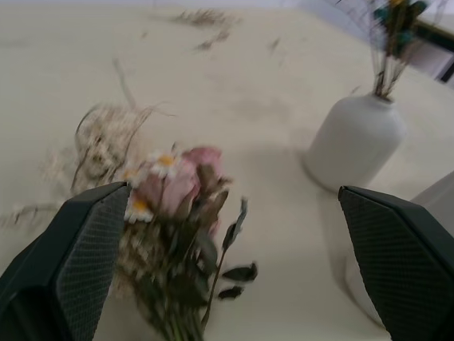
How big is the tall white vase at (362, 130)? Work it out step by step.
True span ≈ 9.7 cm
Endpoints: (325, 187), (383, 99)
Span in pixels = √((383 - 325)² + (187 - 99)²) = 105 px
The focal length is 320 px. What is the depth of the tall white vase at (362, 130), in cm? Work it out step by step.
Distance from the camera = focal length · true span / span in pixels = 320 · 9.7 / 105 = 29.6 cm
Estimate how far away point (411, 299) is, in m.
0.07
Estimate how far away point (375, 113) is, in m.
0.28
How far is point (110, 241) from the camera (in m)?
0.09
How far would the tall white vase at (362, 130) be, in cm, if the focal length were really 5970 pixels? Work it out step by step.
Distance from the camera = focal length · true span / span in pixels = 5970 · 9.7 / 105 = 551.5 cm
